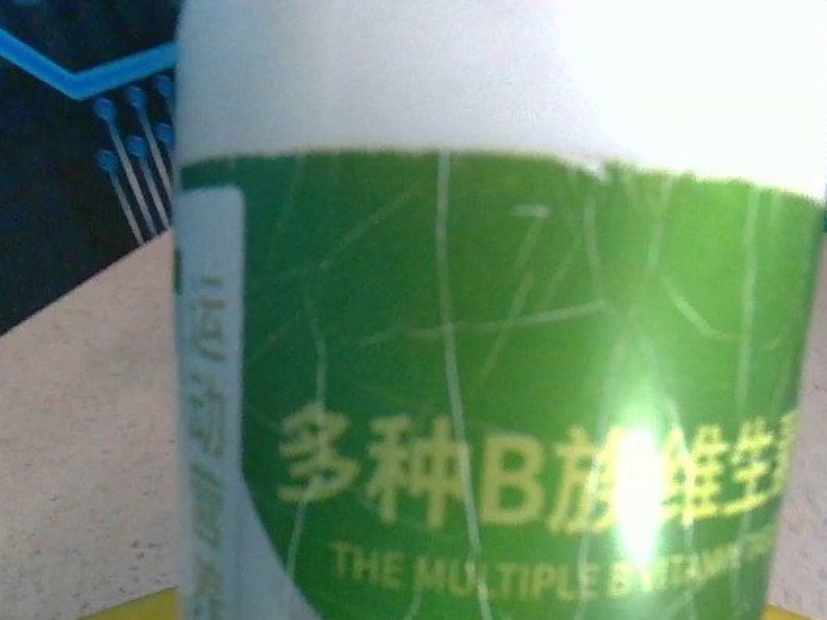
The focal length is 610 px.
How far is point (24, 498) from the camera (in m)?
0.357
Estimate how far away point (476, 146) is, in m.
0.040
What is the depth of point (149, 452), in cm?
38.3
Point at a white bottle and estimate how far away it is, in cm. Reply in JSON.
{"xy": [497, 241], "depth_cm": 4.1}
